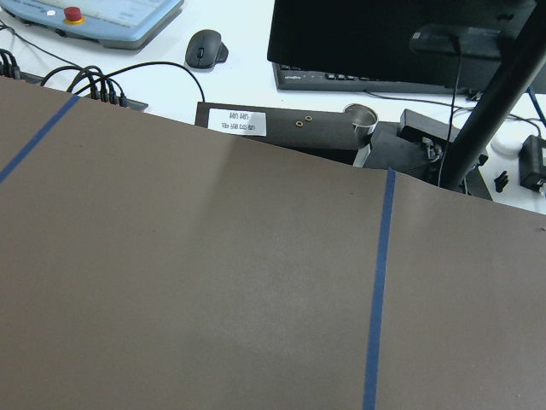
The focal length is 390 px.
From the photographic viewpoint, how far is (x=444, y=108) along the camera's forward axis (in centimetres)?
74.0

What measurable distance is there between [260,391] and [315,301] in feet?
0.302

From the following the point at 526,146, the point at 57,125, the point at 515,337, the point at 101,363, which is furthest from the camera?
the point at 526,146

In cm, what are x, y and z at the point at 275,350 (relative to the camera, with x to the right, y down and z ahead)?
(0.1, 12.4, 33.4)

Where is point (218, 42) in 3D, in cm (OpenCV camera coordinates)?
(-10.2, -29.9, 73.0)

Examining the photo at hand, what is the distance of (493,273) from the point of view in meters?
0.408

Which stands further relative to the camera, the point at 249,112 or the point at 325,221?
the point at 249,112

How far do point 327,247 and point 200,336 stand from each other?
0.497 ft

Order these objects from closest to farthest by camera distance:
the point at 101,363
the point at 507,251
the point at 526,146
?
the point at 101,363, the point at 507,251, the point at 526,146

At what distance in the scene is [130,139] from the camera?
18.17 inches

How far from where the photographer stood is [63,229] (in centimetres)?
37.9

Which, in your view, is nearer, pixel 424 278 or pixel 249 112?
pixel 424 278

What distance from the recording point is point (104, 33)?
710mm

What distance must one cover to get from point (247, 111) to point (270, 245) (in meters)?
0.245

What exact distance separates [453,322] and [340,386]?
0.422 ft

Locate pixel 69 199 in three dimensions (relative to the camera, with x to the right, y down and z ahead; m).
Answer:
(-0.208, -0.004, 0.401)

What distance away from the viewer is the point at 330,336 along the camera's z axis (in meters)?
0.347

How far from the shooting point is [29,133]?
1.472 feet

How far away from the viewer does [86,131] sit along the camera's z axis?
461mm

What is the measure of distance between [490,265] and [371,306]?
147 millimetres

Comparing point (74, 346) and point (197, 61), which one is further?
point (197, 61)

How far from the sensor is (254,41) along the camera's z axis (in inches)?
31.66

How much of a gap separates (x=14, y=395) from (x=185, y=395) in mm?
125
